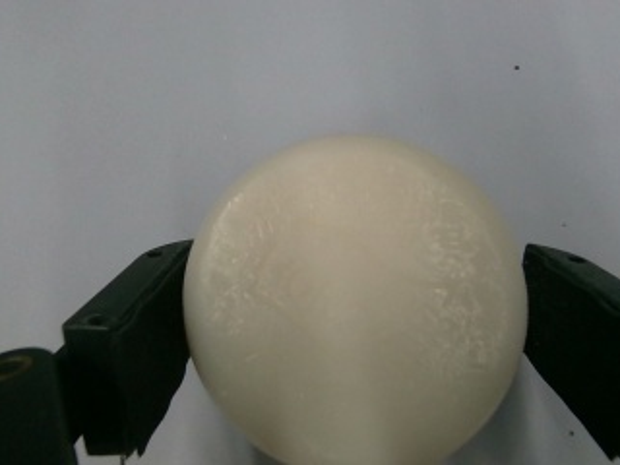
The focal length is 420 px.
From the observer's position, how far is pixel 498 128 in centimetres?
11.6

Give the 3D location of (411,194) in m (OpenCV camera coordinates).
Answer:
(0.018, -0.007, 0.076)

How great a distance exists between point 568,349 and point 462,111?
0.228ft

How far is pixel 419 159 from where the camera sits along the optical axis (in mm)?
78

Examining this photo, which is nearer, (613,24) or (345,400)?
(345,400)

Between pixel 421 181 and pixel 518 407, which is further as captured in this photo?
pixel 518 407

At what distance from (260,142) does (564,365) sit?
8.9cm

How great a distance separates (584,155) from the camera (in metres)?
0.113

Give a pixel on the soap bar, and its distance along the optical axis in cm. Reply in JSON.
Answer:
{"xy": [355, 299], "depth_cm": 7.3}

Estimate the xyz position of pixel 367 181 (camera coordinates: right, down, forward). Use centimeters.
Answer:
(1.0, -0.9, 7.7)

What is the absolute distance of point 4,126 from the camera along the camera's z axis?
121mm

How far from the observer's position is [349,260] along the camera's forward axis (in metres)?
0.074

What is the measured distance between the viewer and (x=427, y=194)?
7.6 centimetres

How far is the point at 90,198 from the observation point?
0.116 meters

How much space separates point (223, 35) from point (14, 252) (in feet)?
0.277

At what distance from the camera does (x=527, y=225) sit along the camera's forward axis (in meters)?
0.110

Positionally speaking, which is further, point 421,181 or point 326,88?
point 326,88

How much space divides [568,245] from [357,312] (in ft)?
0.233
